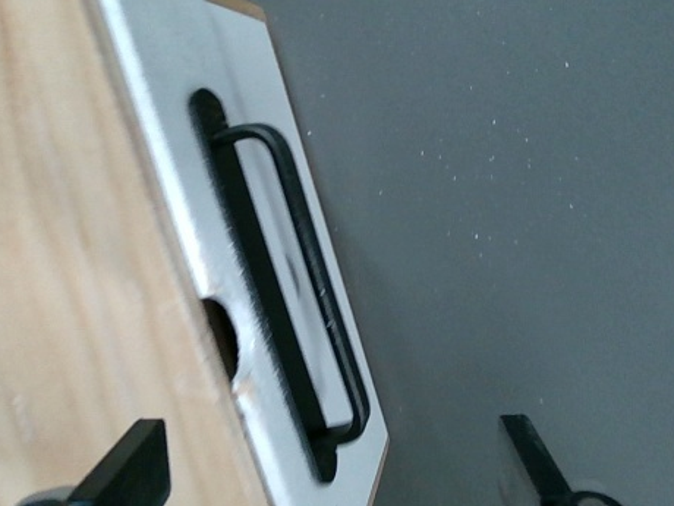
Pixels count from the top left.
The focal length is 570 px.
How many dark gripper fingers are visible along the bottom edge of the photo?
Two.
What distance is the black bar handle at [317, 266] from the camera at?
26.9 centimeters.
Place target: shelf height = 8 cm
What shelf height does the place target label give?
The label gives a shelf height of 8 cm.
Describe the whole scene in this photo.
A black bar handle is mounted on a silvery panel that runs diagonally beside a light wood surface. To the right is a plain dark grey surface scattered with small white specks. Two dark gripper fingers poke in along the bottom edge.
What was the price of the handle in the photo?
Can't tell from the photo.
